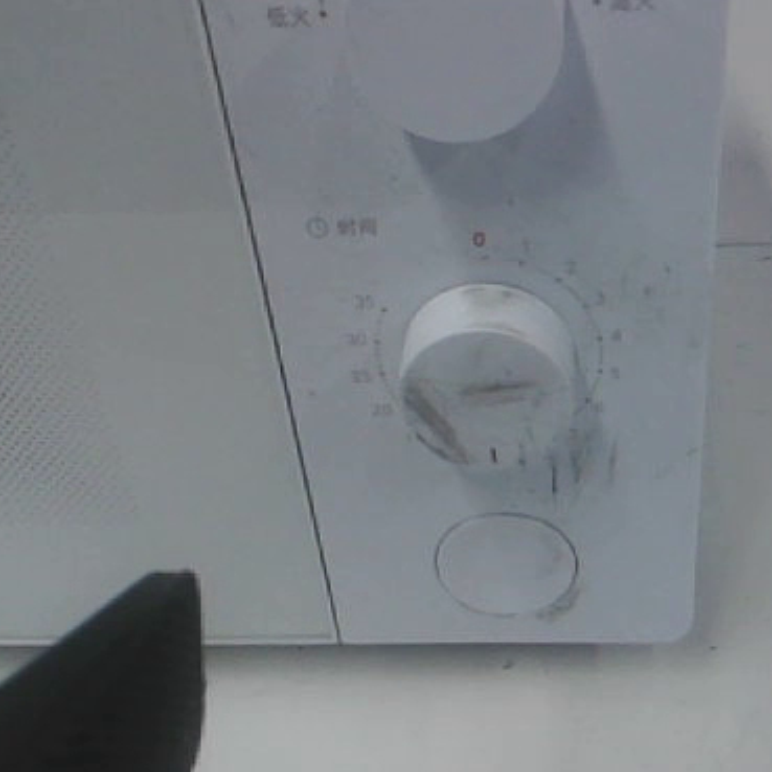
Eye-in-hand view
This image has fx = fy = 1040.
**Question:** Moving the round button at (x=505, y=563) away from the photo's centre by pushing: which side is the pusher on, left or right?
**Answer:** left

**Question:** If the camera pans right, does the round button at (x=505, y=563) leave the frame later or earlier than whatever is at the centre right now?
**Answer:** later

